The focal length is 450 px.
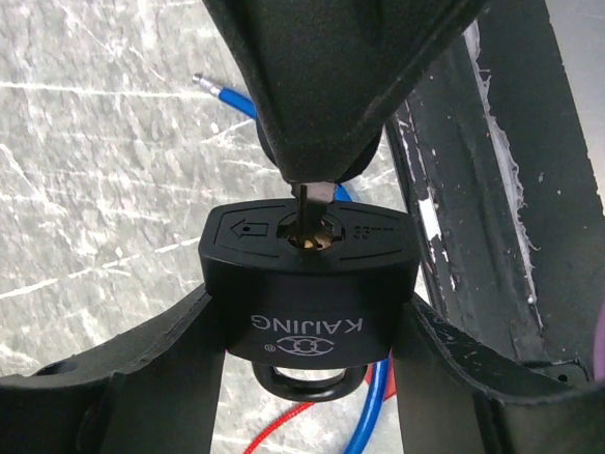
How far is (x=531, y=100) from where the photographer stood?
0.294 meters

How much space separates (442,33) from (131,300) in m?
0.394

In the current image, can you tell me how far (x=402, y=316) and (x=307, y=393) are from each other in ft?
0.166

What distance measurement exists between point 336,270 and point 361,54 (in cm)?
5.1

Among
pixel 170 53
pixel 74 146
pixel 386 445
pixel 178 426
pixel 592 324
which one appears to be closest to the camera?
pixel 178 426

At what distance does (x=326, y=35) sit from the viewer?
72 millimetres

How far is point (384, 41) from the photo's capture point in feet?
0.232

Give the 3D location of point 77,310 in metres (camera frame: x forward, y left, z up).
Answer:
(0.427, 0.209, -0.078)

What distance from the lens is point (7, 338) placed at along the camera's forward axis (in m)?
0.456

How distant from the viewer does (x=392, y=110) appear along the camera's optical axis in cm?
8.1

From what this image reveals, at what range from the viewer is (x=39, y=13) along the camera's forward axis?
432 mm

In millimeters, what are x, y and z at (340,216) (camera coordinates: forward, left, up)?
(122, -11, 3)

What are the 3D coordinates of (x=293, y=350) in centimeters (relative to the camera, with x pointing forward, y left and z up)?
(12.6, 0.2, -3.5)

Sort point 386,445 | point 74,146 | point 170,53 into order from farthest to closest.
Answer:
point 74,146
point 170,53
point 386,445

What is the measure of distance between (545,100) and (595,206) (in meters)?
0.079

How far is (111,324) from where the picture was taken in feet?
1.363

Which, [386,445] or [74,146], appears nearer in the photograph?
[386,445]

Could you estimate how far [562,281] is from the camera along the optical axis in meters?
0.290

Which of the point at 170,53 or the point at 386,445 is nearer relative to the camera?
the point at 386,445

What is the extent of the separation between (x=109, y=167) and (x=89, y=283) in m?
0.108

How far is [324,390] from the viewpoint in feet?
0.488

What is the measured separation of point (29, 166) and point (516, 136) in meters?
0.430

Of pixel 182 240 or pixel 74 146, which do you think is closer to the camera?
pixel 182 240
